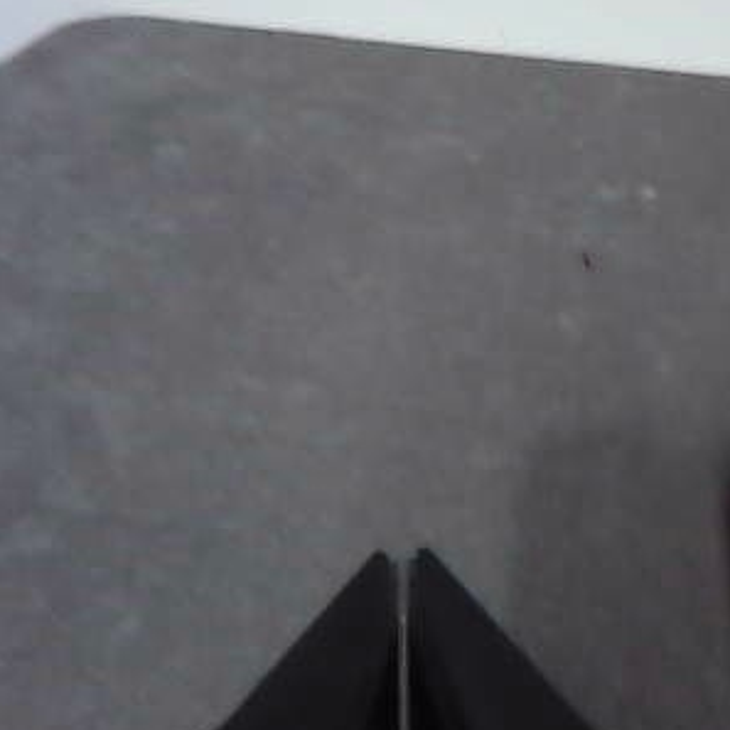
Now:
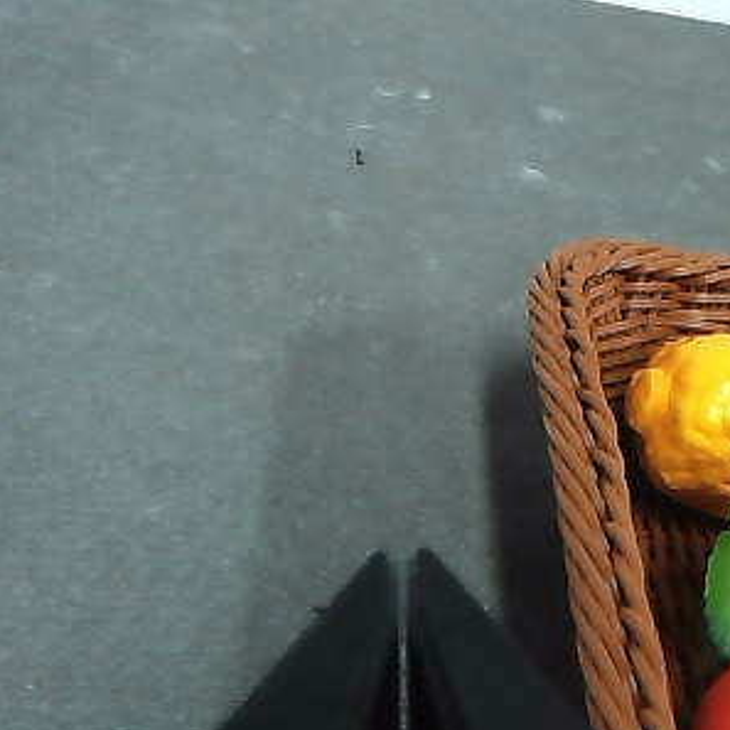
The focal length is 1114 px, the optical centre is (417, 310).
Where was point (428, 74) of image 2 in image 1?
[653, 173]
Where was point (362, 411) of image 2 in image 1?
[601, 519]
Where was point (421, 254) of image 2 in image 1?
[653, 357]
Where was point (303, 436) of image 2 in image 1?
[544, 544]
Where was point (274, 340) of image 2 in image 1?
[511, 447]
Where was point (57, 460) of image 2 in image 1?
[316, 565]
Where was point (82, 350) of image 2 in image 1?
[334, 458]
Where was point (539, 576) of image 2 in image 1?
out of view
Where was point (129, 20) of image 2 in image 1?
[365, 138]
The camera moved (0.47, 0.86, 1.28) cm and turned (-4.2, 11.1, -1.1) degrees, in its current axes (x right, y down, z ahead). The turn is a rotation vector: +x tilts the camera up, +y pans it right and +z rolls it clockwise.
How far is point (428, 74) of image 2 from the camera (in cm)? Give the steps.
In image 1: (653, 173)
Lens distortion: small
With the camera's turn undone = (653, 173) rotated by (4.2, -11.1, 1.1) degrees = (438, 95)
Shift in y = 95 - 74 = 21 px
Pixels from centre = 95 - 310 = -215 px
Depth = (focal length * move down - pixels from centre * move ahead) / shift = (1114 * 0.86 - (-215) * 1.28) / 21 = (958.04 - (-275.2)) / 21 = 1233.24 / 21 = 58.7 cm
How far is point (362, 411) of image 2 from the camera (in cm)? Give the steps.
In image 1: (601, 519)
Lens distortion: small
With the camera's turn undone = (601, 519) rotated by (4.2, -11.1, 1.1) degrees = (379, 435)
Shift in y = 435 - 411 = 24 px
Pixels from centre = 435 - 310 = 125 px
Depth = (focal length * move down - pixels from centre * move ahead) / shift = (1114 * 0.86 - 125 * 1.28) / 24 = (958.04 - 160) / 24 = 798.04 / 24 = 33.3 cm
